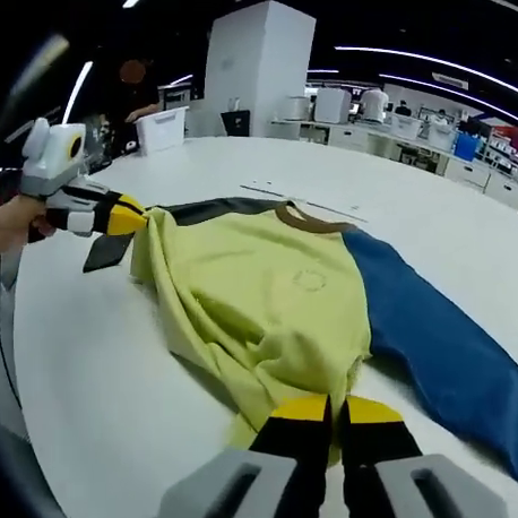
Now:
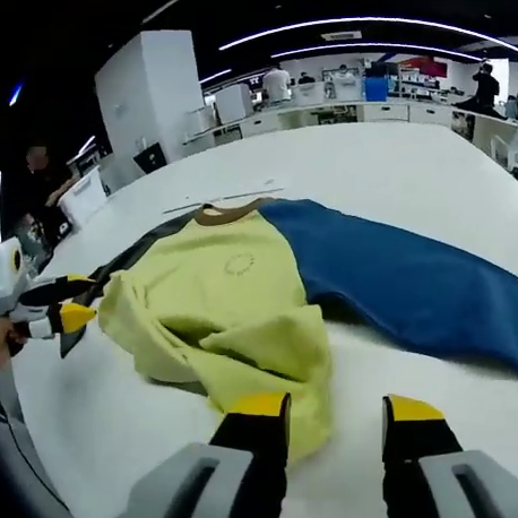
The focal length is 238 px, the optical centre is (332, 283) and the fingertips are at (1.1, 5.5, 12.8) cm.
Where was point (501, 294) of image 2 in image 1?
out of view
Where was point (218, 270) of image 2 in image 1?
[286, 277]
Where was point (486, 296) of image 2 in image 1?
[507, 395]
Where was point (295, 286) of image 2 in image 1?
[363, 330]
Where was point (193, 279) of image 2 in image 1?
[259, 274]
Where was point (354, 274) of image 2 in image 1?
[414, 338]
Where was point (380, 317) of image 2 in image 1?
[422, 384]
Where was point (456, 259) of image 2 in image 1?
[495, 355]
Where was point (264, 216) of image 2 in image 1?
[345, 242]
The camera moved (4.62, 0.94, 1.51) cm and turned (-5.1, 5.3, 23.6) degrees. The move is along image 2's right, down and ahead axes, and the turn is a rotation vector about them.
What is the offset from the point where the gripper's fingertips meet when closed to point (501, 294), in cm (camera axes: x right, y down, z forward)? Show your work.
Same point in image 1: out of view, so can't triangulate
Depth by eye ≈ 16.6 cm
Right of the camera ≈ 14.4 cm
Down from the camera ≈ 0.9 cm
From the fingertips = (right, down, depth) - fingertips = (14.4, 0.9, 16.6) - (1.1, 5.5, 12.8) = (13.3, -4.6, 3.8) cm
Between the fingers? no
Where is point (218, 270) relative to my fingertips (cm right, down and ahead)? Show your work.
Same point in image 1: (286, 277)
Lens distortion: too large to triangulate
Depth by eye ≈ 22.8 cm
Right of the camera ≈ -11.9 cm
Down from the camera ≈ -1.4 cm
From the fingertips = (right, down, depth) - fingertips = (-11.9, -1.4, 22.8) - (1.1, 5.5, 12.8) = (-13.0, -6.9, 10.0) cm
Between the fingers? no
